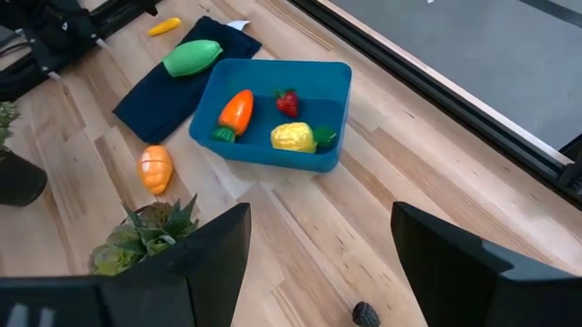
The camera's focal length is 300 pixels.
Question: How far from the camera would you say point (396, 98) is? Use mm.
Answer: 396

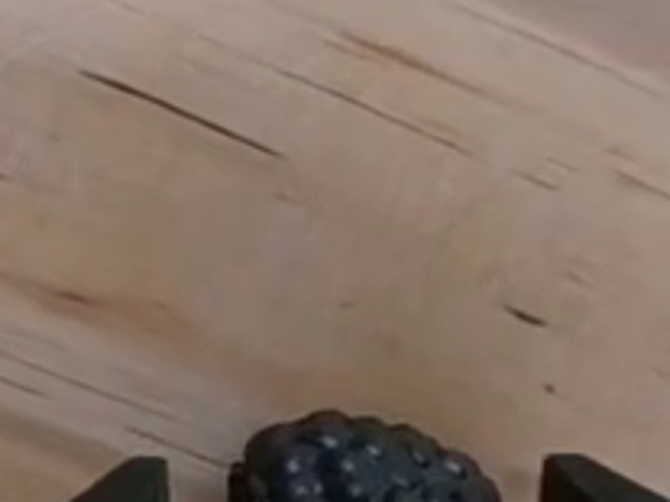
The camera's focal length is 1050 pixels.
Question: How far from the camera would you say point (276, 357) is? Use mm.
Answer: 109

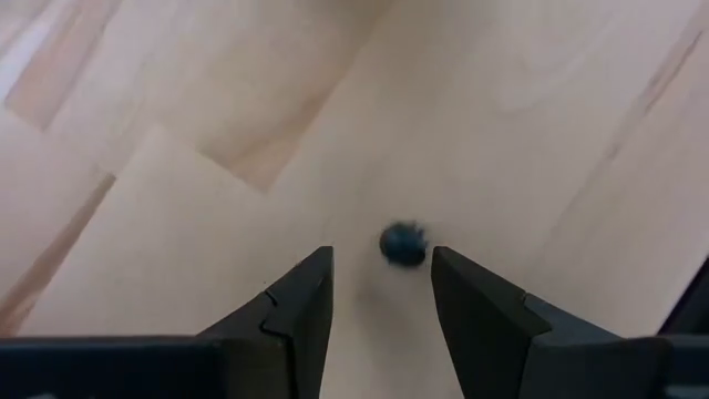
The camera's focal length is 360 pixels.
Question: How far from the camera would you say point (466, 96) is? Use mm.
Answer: 121

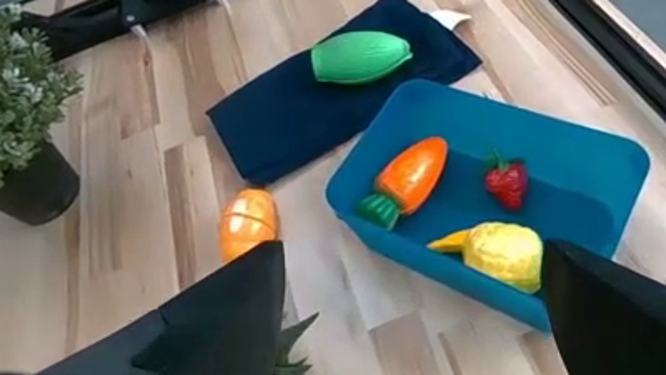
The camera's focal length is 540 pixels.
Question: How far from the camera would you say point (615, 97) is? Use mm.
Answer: 431

